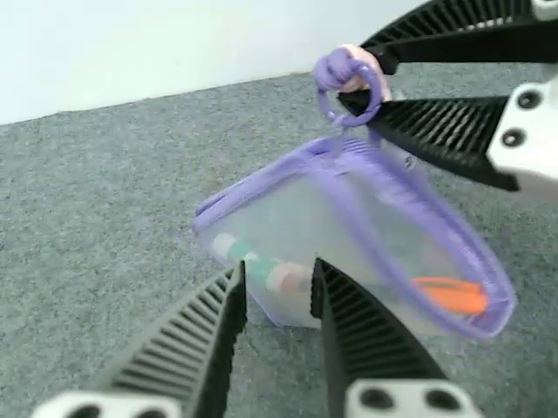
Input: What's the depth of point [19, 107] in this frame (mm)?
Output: 424 mm.
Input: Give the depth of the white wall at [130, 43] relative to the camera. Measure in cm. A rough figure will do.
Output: 44 cm.
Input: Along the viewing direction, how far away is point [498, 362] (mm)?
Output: 318 mm.
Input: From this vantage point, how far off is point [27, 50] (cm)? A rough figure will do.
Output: 42 cm.
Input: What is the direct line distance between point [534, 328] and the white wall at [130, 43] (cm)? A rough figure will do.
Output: 49 cm.
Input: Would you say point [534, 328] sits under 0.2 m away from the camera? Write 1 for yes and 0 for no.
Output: 0
